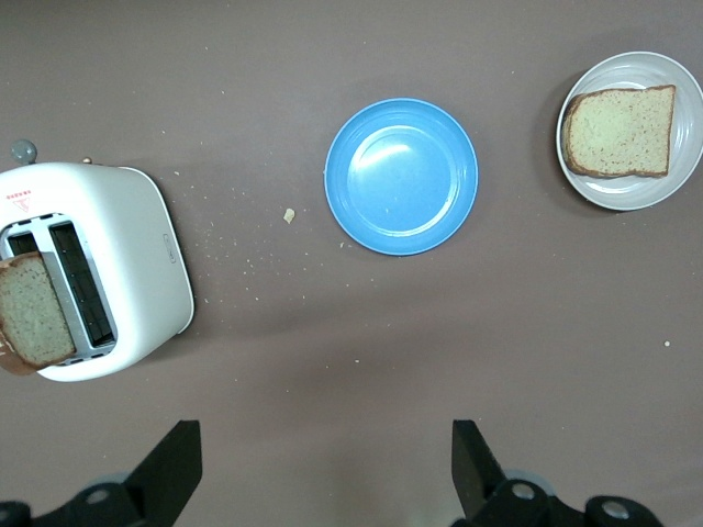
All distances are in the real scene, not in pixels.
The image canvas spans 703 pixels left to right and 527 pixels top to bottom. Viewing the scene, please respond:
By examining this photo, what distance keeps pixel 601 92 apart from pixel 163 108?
56.5 cm

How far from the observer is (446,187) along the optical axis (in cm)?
56.5

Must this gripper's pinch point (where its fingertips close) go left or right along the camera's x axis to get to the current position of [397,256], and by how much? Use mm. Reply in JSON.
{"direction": "right", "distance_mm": 68}

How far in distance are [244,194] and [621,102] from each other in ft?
1.649

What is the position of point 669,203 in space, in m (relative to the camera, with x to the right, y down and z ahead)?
(0.437, -0.090, 0.587)

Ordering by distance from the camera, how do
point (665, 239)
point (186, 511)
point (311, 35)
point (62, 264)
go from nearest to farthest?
point (62, 264) → point (311, 35) → point (665, 239) → point (186, 511)

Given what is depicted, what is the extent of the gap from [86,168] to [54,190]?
3.9 cm

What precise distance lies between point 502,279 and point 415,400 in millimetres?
214

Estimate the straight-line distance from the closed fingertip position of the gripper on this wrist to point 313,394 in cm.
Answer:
47.0

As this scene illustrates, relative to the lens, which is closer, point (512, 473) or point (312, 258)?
point (312, 258)

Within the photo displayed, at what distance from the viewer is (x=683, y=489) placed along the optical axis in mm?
653

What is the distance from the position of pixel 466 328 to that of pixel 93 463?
0.581 m

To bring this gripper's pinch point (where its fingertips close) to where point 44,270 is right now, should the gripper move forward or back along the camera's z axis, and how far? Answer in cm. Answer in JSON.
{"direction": "forward", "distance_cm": 25.6}

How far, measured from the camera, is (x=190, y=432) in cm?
14.1

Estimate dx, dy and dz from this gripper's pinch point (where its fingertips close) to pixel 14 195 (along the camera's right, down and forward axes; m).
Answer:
(-0.314, -0.131, 0.238)

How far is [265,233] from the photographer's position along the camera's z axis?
0.577m

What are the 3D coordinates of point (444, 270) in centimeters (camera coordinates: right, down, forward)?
(12.4, 0.4, 59.2)

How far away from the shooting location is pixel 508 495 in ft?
0.336

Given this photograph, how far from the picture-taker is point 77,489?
2.065ft

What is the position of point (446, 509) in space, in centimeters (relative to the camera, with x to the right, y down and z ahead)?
(14.1, 37.2, 65.0)

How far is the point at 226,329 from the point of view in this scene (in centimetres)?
59.7

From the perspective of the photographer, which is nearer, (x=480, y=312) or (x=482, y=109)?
(x=482, y=109)

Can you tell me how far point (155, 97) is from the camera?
0.546 m

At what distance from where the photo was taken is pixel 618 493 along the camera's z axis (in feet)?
2.141

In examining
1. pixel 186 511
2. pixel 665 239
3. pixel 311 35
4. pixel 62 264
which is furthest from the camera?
pixel 186 511

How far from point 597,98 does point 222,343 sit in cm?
59.5
